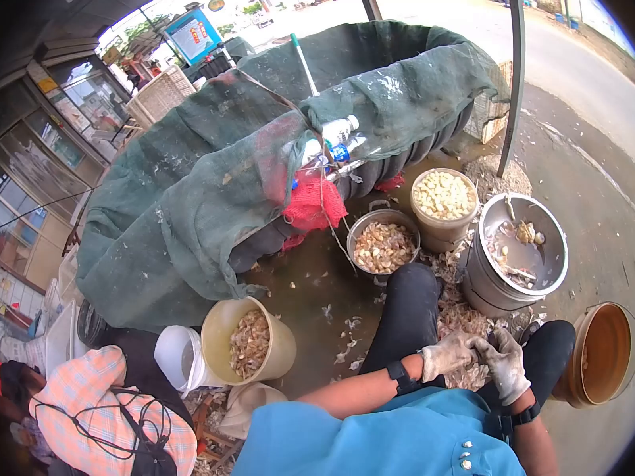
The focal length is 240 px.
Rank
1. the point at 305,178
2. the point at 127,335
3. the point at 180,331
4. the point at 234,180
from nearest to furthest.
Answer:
the point at 234,180
the point at 305,178
the point at 127,335
the point at 180,331

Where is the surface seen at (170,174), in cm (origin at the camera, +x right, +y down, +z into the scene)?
(-96.7, -42.6, 135.9)

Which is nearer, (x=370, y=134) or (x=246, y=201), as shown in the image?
(x=246, y=201)

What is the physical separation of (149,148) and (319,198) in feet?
4.34

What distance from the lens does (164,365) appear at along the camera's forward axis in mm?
754

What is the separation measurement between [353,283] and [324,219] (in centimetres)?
47.9

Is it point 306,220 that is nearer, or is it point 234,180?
point 234,180

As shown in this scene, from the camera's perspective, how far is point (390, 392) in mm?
323

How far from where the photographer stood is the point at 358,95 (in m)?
0.53

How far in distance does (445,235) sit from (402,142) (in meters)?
0.40

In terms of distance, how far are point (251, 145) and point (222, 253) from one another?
24.9cm

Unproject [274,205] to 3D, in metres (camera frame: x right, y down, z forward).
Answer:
(-0.104, -0.078, 0.582)

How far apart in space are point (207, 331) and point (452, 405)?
2.741ft

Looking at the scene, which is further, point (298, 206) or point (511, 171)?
point (511, 171)

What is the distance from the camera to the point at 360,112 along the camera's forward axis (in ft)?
1.86

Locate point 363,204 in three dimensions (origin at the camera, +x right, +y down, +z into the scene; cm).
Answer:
(22.1, -16.2, 114.6)

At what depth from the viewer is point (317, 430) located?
8.45 inches

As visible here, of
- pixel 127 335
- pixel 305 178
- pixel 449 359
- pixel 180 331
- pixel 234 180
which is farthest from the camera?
pixel 180 331

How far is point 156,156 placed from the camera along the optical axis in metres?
1.25

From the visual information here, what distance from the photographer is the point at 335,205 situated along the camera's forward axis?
0.58 m

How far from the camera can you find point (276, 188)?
1.674ft

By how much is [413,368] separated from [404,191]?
97.9 centimetres

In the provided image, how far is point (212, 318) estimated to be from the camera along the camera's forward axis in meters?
0.84
